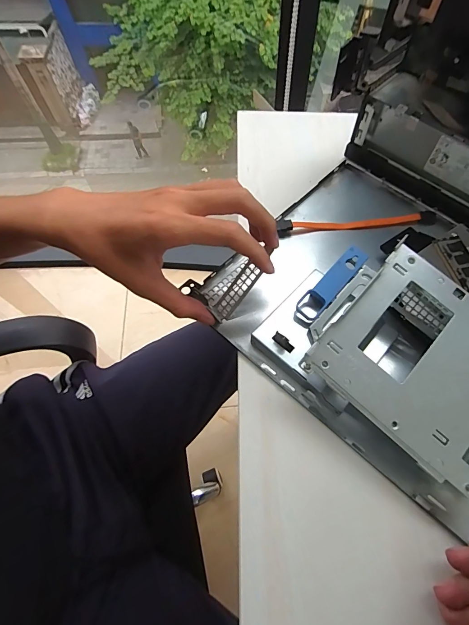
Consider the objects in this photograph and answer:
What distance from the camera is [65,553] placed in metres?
0.377

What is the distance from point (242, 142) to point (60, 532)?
0.500 meters

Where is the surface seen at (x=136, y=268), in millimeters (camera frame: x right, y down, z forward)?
(-71, -34, 260)

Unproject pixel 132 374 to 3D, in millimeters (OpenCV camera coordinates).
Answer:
(-147, 92, 527)

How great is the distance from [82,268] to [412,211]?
117.9cm

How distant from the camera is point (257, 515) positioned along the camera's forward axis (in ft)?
0.790

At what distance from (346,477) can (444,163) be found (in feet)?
1.077

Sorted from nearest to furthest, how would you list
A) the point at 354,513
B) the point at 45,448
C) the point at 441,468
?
the point at 441,468
the point at 354,513
the point at 45,448

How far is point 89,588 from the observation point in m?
0.394

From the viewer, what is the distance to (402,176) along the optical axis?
0.365 m

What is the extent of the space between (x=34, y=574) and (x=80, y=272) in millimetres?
1066

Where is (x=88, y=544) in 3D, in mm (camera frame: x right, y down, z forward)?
(-159, 259, 402)

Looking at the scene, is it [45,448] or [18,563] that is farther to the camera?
[45,448]

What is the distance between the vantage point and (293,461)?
0.253 metres

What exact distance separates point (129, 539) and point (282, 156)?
1.707 feet

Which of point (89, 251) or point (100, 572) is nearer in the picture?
point (89, 251)

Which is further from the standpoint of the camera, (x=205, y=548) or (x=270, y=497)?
(x=205, y=548)

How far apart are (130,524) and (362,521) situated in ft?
1.097

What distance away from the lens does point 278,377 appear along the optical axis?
10.95 inches

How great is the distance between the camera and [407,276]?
24.6cm

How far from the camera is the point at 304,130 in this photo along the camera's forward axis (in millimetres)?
426

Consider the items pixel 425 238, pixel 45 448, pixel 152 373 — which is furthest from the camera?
pixel 152 373

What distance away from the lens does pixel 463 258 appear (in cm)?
30.3
